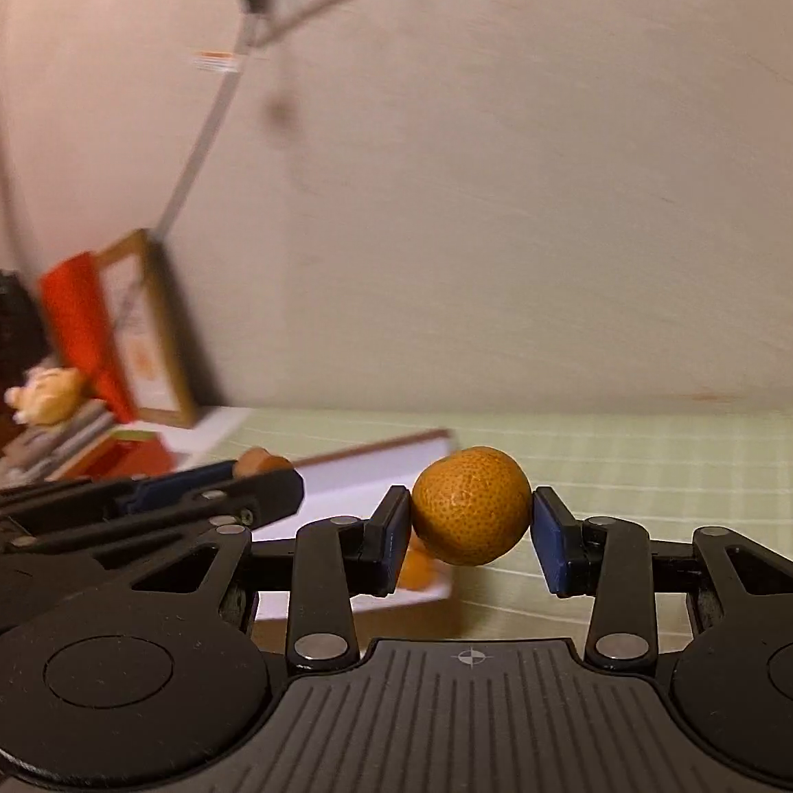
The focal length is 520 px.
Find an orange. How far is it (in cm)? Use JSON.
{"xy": [470, 502], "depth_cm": 12.5}
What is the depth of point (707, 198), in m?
0.388
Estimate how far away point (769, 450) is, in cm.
38.8
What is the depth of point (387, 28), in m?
0.419
